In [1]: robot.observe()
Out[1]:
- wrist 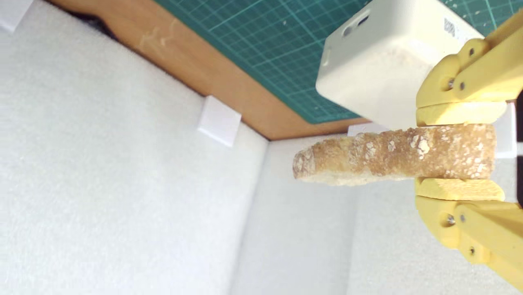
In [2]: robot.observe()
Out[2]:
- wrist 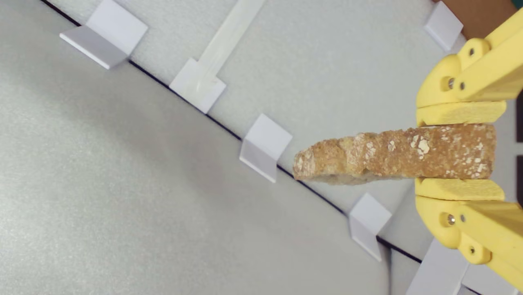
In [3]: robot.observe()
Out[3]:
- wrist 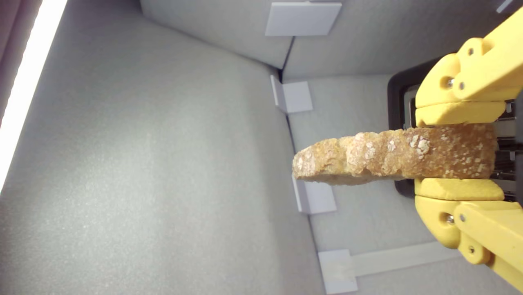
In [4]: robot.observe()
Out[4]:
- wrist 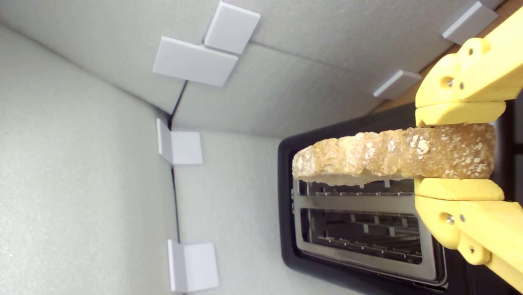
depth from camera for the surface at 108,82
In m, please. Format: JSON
{"value_m": 0.552}
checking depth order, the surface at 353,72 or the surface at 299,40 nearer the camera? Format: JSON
{"value": "surface at 299,40"}
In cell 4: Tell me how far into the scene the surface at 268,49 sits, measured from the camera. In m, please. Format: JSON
{"value_m": 0.549}
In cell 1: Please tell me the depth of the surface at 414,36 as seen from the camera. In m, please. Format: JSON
{"value_m": 0.234}
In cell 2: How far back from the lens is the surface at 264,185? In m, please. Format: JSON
{"value_m": 0.532}
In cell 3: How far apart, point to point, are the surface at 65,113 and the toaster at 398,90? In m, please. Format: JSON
{"value_m": 0.635}
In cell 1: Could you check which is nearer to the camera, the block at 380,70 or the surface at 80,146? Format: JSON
{"value": "block at 380,70"}
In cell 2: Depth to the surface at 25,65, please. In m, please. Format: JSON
{"value_m": 0.416}
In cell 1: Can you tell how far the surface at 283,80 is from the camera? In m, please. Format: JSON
{"value_m": 0.435}
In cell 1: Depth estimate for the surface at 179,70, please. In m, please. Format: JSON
{"value_m": 0.490}
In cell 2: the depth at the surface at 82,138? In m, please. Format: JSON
{"value_m": 0.407}
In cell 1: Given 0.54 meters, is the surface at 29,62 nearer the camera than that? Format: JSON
{"value": true}
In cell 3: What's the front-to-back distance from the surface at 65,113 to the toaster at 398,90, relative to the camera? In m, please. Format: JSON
{"value_m": 0.194}
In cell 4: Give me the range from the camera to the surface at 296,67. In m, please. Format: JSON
{"value_m": 0.602}
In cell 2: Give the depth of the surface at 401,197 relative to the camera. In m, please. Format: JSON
{"value_m": 0.681}
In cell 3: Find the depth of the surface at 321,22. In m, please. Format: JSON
{"value_m": 0.612}
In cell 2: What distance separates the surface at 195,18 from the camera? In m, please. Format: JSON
{"value_m": 0.546}
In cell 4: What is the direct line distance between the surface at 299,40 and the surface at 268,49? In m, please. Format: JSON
{"value_m": 0.059}
